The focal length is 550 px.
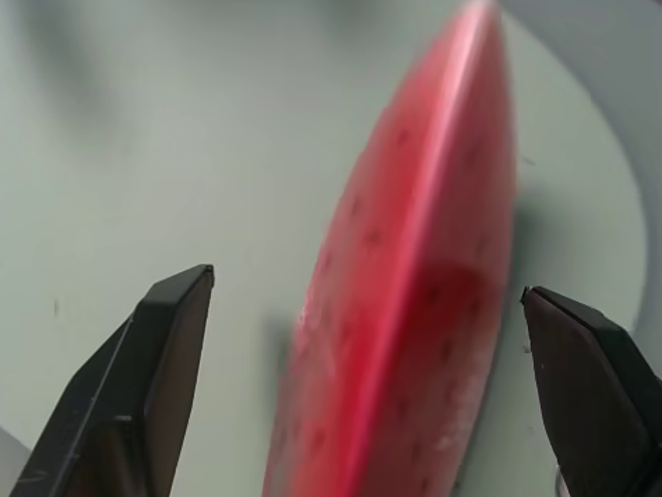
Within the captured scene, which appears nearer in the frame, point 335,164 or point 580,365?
point 580,365

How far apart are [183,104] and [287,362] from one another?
85 millimetres

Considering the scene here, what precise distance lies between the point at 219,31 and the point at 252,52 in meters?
0.013

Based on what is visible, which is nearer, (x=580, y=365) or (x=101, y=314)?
(x=580, y=365)

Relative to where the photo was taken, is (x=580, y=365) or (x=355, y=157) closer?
(x=580, y=365)

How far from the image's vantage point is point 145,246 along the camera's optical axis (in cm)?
17.0

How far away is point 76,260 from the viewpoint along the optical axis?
0.571 ft

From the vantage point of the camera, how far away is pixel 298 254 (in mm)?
160

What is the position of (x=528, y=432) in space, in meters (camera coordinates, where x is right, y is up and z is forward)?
(0.055, -0.051, 0.152)

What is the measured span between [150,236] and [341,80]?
0.075 m

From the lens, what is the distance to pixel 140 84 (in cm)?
17.4

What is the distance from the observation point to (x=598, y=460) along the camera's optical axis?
8.6cm

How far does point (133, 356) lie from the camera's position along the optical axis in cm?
9.0

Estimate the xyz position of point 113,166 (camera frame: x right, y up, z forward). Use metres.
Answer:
(-0.069, 0.026, 0.174)

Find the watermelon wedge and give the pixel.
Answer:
(398, 305)

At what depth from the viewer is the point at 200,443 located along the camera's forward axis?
162mm

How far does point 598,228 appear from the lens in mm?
146

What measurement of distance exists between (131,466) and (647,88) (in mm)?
149
